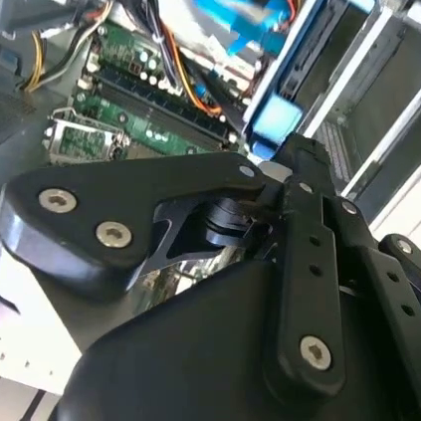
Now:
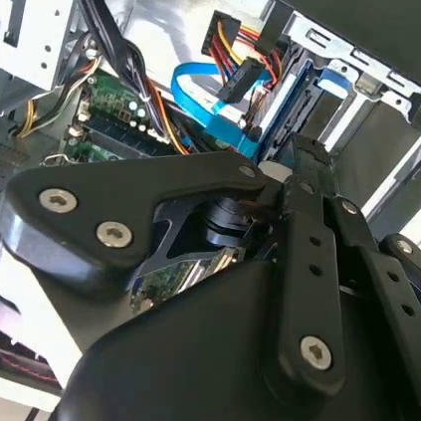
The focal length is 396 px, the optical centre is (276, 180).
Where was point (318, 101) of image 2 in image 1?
[343, 15]
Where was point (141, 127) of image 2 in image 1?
[152, 80]
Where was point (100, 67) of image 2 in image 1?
[110, 16]
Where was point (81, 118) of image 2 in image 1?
[90, 69]
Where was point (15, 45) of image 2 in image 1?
out of view
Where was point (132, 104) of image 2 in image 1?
[143, 55]
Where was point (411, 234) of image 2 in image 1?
out of view
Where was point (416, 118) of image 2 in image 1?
out of view
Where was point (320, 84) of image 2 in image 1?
out of view
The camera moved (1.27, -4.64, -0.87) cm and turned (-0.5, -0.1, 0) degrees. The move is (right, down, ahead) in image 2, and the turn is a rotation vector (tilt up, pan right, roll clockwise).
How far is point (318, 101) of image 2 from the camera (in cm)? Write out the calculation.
In image 1: (343, 15)
Lens distortion: small
With the camera's turn undone = (343, 15) rotated by (0.5, 0.1, 0) degrees = (344, 11)
Disparity in y = 11 - 101 = -90 px
Pixels from centre = 11 - 180 = -169 px
Depth = (focal length * move down - pixels from centre * move ahead) / disparity = (396 * (-4.64) - (-169) * (-0.87)) / (-90) = (-1837.44 - 147.03) / (-90) = -1984.47 / (-90) = 22.0 cm
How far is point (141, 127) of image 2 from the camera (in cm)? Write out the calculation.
In image 1: (152, 80)
Lens distortion: small
With the camera's turn undone = (152, 80) rotated by (0.5, 0.1, 0) degrees = (152, 76)
Disparity in y = 76 - 127 = -51 px
Pixels from centre = 76 - 180 = -104 px
Depth = (focal length * move down - pixels from centre * move ahead) / disparity = (396 * (-4.64) - (-104) * (-0.87)) / (-51) = (-1837.44 - 90.48) / (-51) = -1927.92 / (-51) = 37.8 cm
